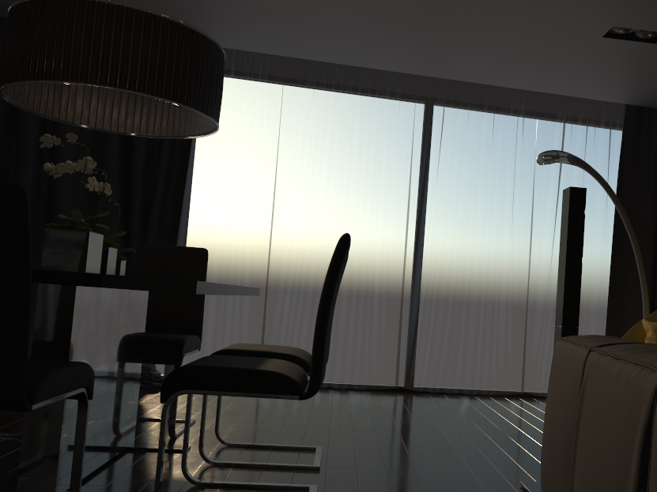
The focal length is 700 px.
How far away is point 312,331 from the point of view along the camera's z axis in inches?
221

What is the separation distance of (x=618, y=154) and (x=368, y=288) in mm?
2549

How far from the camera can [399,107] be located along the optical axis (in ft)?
19.0

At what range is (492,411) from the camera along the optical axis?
4.87 meters

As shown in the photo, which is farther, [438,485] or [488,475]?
[488,475]

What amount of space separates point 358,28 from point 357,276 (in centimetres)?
202

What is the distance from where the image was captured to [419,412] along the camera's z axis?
184 inches

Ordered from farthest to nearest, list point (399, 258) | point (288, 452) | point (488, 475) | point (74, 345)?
point (399, 258), point (288, 452), point (488, 475), point (74, 345)

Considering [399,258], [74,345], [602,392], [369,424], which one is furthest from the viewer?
[399,258]

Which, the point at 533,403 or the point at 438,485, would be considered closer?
the point at 438,485

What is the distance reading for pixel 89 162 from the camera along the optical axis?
2.89 metres

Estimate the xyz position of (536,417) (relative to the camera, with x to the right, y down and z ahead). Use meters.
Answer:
(1.45, 1.21, 4.71)

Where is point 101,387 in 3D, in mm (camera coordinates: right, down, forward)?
(-860, 544, 2807)

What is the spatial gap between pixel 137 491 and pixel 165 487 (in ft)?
0.34

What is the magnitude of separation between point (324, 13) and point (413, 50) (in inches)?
29.7

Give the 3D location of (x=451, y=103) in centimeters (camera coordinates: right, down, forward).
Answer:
(104, -122, 585)

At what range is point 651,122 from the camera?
5.60 metres

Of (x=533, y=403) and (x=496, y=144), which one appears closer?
(x=533, y=403)

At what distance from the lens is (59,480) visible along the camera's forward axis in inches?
96.8

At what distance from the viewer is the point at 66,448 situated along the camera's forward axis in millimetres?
2499

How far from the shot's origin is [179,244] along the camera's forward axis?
5590 millimetres

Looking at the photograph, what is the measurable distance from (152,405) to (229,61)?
9.10 ft

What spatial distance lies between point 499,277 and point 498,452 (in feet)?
8.34
